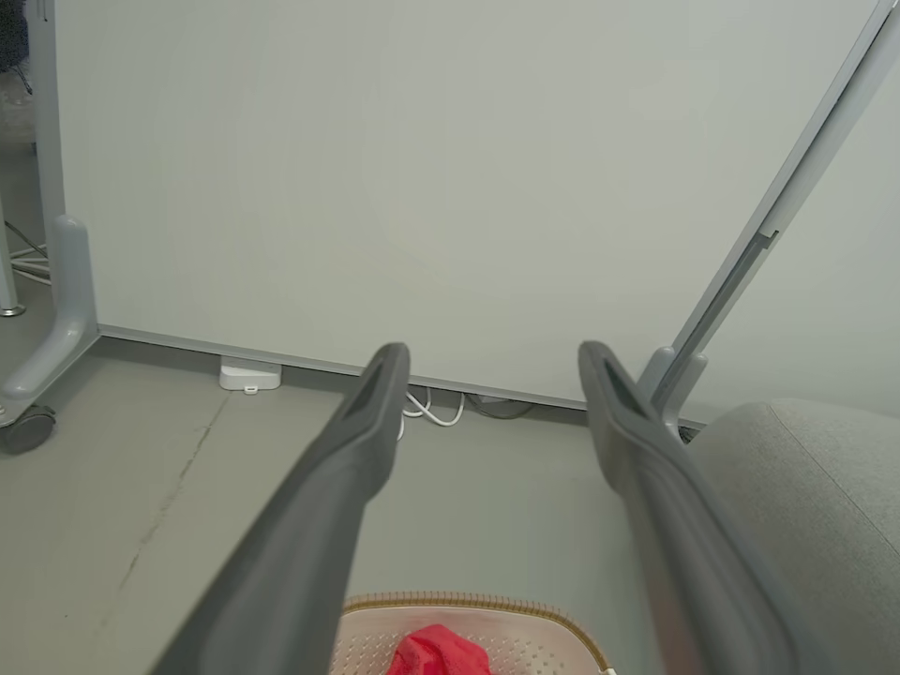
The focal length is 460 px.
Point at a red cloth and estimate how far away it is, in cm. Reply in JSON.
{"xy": [436, 652], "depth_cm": 37.8}
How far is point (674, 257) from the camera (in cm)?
76.1
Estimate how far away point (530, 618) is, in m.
0.442
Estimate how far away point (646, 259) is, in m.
0.754
